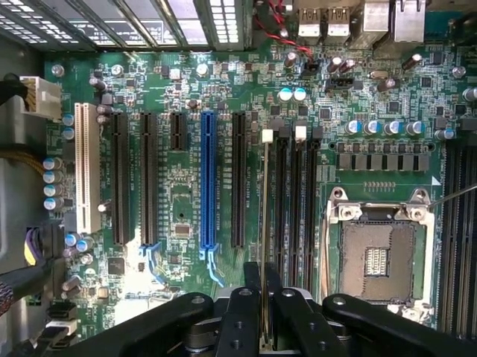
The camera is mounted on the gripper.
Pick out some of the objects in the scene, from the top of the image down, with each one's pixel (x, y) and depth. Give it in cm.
- red cable: [277, 17]; 15.8 cm
- white power connector: [44, 98]; 18.1 cm
- green computer motherboard: [291, 146]; 19.5 cm

